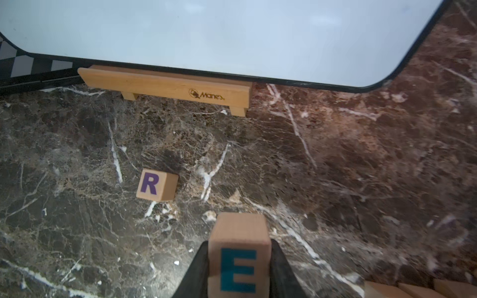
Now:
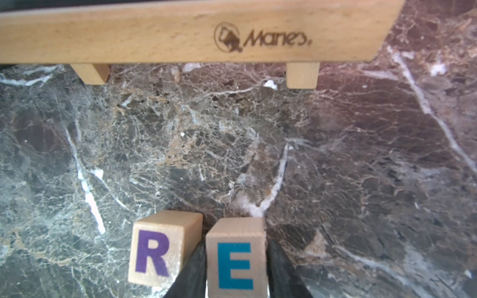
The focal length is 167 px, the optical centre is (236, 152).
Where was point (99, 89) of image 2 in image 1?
[131, 103]
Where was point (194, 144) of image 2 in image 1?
[180, 138]
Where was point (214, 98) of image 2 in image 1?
[194, 115]
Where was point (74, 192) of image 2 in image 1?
[107, 158]
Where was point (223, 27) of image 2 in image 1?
[192, 89]
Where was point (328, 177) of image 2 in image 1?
[246, 162]
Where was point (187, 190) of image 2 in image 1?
[172, 162]
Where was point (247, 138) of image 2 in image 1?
[208, 138]
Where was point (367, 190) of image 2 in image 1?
[264, 170]
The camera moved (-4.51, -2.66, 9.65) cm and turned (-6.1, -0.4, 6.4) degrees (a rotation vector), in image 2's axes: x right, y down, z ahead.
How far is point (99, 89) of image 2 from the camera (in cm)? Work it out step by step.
In image 1: (131, 103)
Lens distortion: small
Corrected for the turn = (131, 103) rotated by (6.1, 0.4, -6.4) degrees = (123, 96)
Disparity in x = 123 − 99 = 24 px
Pixels from centre = 123 − 236 = -113 px
Depth = (focal length × move right − pixels from centre × move ahead) ÷ disparity = (167 × (-4.51) − (-113) × 9.65) ÷ 24 = (-753.17 − (-1090.45)) ÷ 24 = 337.28 ÷ 24 = 14.1 cm
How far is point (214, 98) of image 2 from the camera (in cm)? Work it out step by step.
In image 1: (194, 115)
Lens distortion: small
Corrected for the turn = (194, 115) rotated by (6.1, 0.4, -6.4) degrees = (189, 101)
Disparity in x = 189 − 214 = -25 px
Pixels from centre = 189 − 236 = -47 px
Depth = (focal length × move right − pixels from centre × move ahead) ÷ disparity = (167 × (-4.51) − (-47) × 9.65) ÷ (-25) = (-753.17 − (-453.55)) ÷ (-25) = -299.62 ÷ (-25) = 12.0 cm
